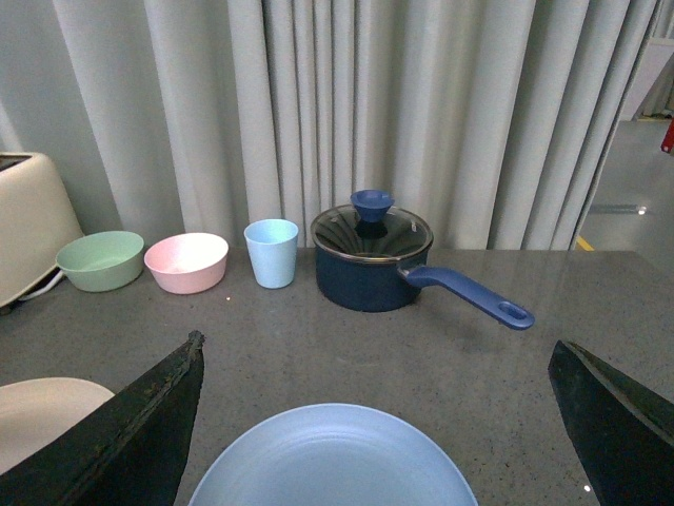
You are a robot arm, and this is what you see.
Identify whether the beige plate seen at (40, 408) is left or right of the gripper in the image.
Left
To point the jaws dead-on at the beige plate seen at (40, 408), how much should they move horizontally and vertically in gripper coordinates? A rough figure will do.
0.30 m left and 0.26 m down
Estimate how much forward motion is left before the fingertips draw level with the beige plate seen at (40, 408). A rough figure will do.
0.20 m
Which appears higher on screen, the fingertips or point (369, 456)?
The fingertips
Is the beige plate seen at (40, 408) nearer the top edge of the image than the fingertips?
No
